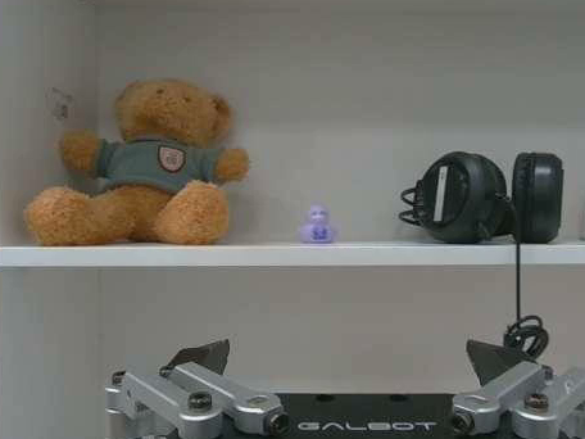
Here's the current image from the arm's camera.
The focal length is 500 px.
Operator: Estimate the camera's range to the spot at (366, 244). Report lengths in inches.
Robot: 22.2 in.
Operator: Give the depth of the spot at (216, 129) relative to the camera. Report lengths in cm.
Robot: 68.6 cm.
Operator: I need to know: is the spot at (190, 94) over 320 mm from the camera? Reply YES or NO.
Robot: YES.
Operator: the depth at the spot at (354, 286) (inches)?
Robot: 28.0 in.
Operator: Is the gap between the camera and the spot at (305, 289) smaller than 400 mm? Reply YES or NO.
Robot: NO.
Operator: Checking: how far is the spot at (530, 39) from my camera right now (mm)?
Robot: 707 mm.
